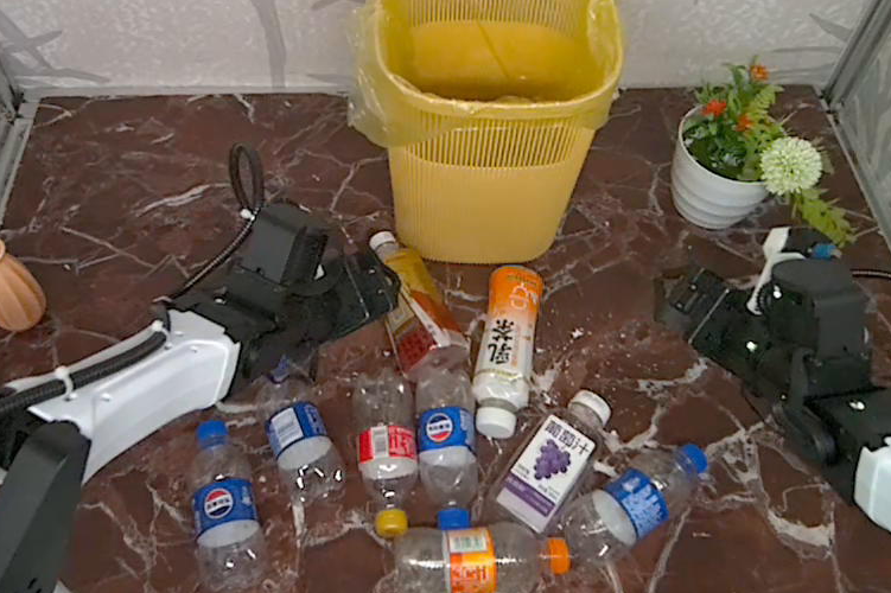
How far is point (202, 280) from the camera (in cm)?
72.1
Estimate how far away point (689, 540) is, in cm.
85.2
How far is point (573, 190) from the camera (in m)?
0.992
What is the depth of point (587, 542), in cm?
82.4
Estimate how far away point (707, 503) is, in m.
0.873
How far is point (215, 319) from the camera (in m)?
0.655
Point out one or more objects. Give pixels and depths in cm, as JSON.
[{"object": "white pot with flowers", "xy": [731, 155], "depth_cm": 105.5}, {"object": "small peach ribbed vase", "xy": [10, 293], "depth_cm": 93.7}]
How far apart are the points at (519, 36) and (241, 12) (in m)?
0.379
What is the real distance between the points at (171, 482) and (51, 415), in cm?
43.8
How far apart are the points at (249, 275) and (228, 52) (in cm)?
57.9
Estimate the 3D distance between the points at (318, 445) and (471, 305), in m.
0.251
